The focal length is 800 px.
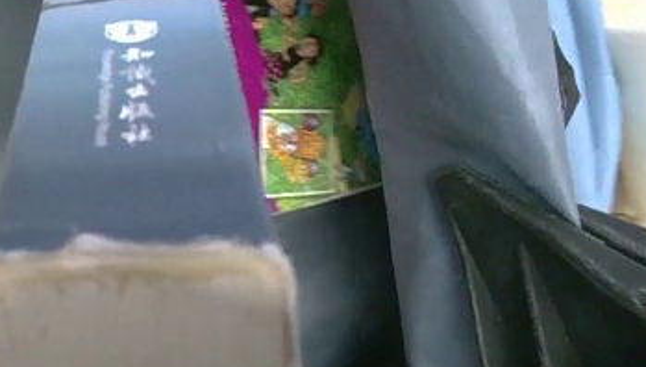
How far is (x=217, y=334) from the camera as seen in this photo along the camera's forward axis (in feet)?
0.183

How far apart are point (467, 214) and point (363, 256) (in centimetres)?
11.5

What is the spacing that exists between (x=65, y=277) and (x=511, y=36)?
0.195 meters

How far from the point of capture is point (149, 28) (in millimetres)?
89

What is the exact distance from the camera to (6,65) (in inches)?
11.55

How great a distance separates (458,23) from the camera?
231 mm

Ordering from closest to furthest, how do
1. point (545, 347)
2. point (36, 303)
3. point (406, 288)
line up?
point (36, 303), point (545, 347), point (406, 288)

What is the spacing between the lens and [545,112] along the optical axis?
0.230m

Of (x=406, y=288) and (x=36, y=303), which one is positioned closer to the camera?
(x=36, y=303)

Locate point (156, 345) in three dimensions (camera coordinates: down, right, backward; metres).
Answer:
(0.012, -0.012, -0.055)

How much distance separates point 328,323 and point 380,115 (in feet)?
0.389

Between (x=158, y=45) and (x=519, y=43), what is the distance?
6.40 inches

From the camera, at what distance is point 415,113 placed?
25.6cm

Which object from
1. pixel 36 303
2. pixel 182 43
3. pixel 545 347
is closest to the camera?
pixel 36 303

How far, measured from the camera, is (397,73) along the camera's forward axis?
25.4cm

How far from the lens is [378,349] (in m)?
0.364

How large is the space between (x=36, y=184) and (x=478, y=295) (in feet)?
0.672

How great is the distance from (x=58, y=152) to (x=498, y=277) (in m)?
0.198

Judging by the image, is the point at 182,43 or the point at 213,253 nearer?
the point at 213,253

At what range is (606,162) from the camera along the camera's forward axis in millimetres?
431

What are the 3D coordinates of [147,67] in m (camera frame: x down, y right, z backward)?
(-0.012, -0.018, -0.081)

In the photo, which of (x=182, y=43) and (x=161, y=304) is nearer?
(x=161, y=304)

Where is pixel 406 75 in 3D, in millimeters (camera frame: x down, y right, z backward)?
(-33, 25, -251)
